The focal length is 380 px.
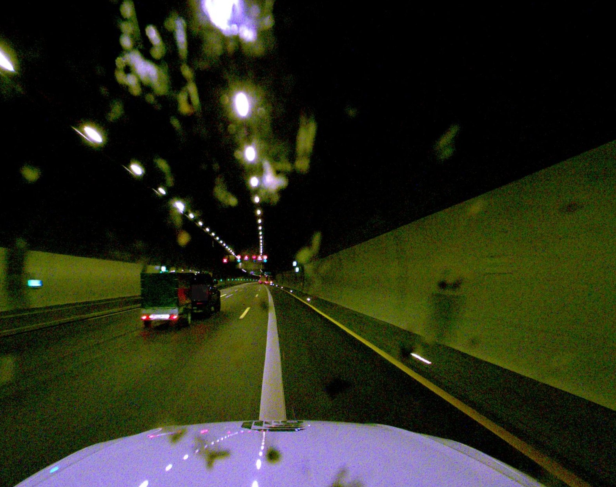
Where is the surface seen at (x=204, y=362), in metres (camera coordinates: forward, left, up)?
(6.72, 1.94, -2.18)

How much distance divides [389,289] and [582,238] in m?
8.32

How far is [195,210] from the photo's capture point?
112ft

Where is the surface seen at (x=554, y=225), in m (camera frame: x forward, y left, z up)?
(5.77, -3.40, 0.23)

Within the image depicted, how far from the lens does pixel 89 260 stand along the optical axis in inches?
988

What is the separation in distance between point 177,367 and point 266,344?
9.13 feet

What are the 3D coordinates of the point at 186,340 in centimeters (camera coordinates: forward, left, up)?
(925, 311, -242)

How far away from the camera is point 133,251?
32321mm

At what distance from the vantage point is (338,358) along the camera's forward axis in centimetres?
734

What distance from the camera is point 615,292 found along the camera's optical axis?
15.9 ft

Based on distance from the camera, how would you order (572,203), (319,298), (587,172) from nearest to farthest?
(587,172), (572,203), (319,298)

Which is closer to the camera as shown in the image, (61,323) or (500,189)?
(500,189)

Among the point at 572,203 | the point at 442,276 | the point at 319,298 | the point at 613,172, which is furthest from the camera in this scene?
the point at 319,298

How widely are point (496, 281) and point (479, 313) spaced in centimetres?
79

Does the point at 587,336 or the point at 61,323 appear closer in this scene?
the point at 587,336

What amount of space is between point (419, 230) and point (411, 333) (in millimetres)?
2728

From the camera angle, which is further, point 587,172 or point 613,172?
point 587,172

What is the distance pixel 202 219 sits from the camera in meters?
39.0

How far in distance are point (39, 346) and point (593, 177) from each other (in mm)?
10419

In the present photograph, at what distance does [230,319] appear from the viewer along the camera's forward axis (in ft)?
46.4

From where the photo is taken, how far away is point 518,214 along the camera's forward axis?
256 inches

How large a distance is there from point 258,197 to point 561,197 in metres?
22.9

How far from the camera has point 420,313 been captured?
1035 centimetres
